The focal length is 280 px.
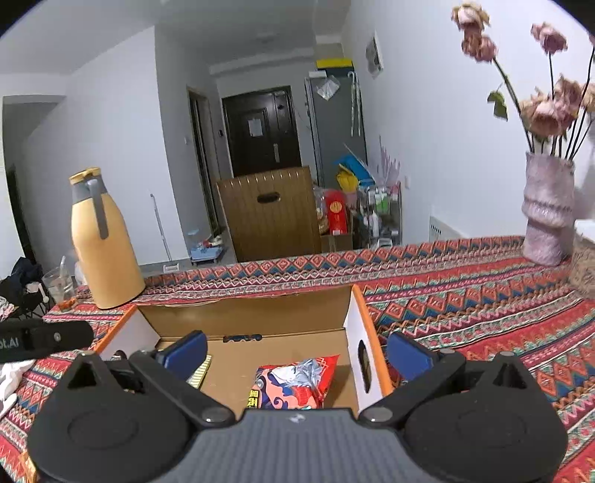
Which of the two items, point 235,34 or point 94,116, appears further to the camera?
point 235,34

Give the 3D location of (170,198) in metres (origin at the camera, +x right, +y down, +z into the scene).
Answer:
(-1.278, -0.690, 2.502)

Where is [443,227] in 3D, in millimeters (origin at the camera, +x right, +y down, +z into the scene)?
(723, -202, 1242)

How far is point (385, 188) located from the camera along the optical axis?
1769mm

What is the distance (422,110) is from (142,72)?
2.601 m

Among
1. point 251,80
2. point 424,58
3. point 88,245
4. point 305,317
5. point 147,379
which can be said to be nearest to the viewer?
point 147,379

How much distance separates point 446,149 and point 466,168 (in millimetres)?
196

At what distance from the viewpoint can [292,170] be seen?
43.91 inches

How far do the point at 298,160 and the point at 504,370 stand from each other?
15.625 feet

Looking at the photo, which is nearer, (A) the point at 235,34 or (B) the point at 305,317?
(B) the point at 305,317

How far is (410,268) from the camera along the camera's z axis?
50.6 cm

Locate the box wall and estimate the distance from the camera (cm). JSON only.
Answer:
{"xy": [366, 357], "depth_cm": 25.3}

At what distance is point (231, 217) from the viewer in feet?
3.527

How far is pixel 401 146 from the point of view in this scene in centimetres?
165.8

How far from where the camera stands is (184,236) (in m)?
2.689

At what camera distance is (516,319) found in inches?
12.18

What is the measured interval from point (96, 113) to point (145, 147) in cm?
84.8

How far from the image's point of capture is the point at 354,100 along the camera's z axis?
2.494 meters
